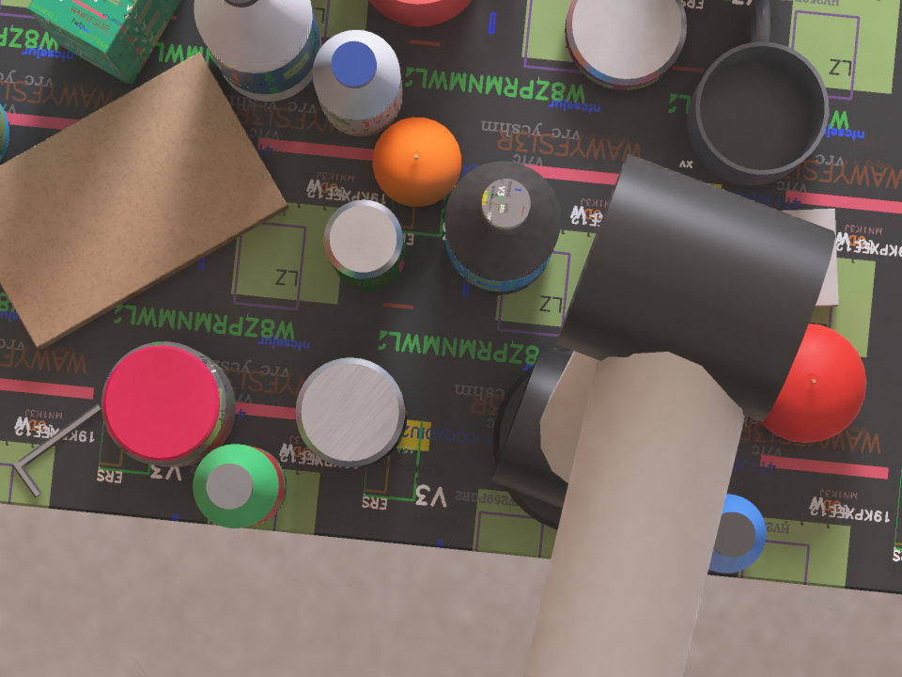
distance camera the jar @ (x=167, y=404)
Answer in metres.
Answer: 2.06 m
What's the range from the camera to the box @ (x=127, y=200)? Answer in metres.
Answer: 2.16 m
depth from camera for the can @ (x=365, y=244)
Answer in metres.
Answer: 2.05 m
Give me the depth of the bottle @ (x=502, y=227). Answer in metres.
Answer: 1.89 m
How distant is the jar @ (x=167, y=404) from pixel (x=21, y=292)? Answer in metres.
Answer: 0.17 m
